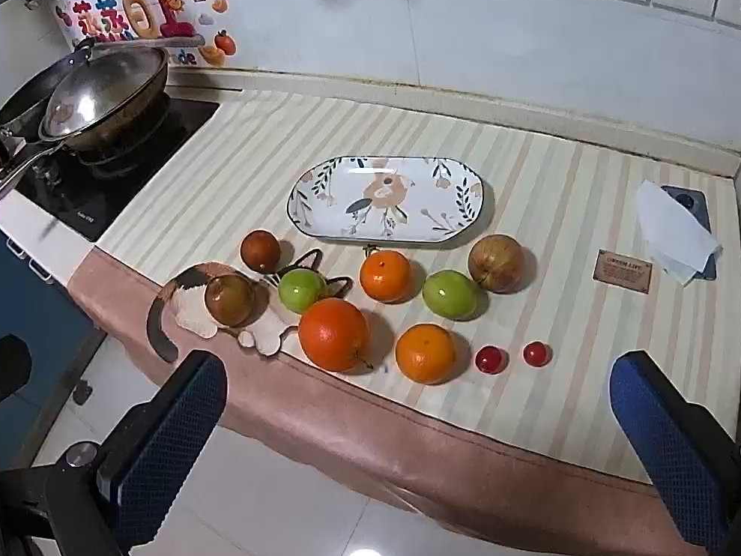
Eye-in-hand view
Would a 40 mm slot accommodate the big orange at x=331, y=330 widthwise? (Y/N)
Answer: N
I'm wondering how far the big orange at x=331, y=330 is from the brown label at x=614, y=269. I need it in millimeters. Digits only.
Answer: 345
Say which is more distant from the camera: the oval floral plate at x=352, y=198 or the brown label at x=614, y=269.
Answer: oval floral plate
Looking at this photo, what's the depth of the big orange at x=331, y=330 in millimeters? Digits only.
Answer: 460
